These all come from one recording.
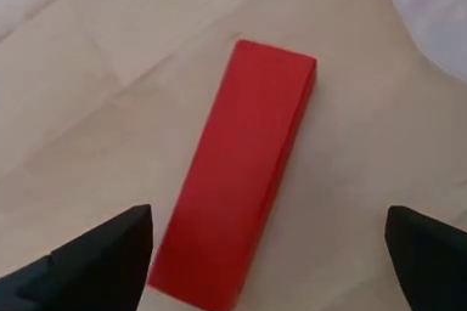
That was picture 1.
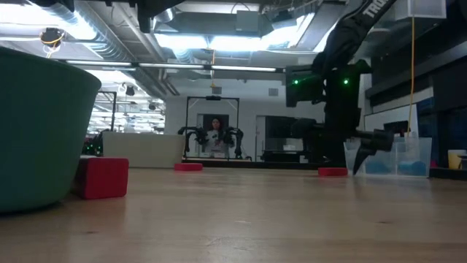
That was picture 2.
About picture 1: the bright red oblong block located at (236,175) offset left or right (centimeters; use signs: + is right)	-1.0
